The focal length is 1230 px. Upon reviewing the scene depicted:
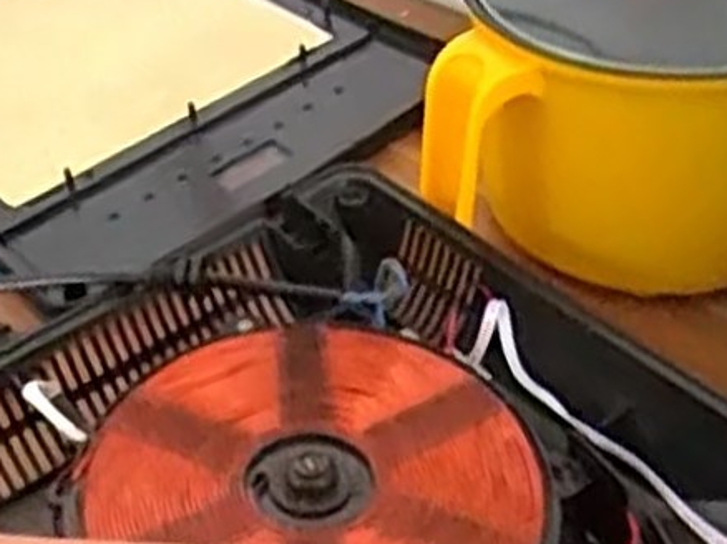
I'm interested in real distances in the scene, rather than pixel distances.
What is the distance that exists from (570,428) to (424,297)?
93 mm

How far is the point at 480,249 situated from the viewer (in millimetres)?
508

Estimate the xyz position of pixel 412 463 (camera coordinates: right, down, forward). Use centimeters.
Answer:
(1.6, 6.4, 42.5)

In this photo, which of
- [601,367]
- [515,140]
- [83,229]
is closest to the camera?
[601,367]

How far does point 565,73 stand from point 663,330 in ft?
0.384

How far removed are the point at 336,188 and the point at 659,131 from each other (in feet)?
0.465

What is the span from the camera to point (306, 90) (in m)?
0.683

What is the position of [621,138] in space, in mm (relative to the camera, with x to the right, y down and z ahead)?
(102, -53, 493)

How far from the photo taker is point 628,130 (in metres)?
0.488

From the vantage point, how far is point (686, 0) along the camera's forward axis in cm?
57.6

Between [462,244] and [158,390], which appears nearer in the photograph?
[158,390]

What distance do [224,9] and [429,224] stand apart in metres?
0.294

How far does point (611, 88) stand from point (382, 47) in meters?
0.257

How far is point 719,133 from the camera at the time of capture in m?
0.474

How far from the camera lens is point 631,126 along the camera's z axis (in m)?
0.487

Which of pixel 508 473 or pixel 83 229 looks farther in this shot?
pixel 83 229

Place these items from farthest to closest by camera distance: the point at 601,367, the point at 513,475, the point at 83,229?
the point at 83,229 > the point at 601,367 > the point at 513,475

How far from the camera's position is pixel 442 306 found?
51.2cm

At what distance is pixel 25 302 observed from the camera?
553mm

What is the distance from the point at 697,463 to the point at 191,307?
0.663ft

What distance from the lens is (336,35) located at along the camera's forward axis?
0.721 metres

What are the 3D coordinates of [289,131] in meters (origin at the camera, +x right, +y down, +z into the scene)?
(-0.040, -0.075, 0.659)

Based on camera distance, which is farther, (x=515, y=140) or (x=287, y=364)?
(x=515, y=140)
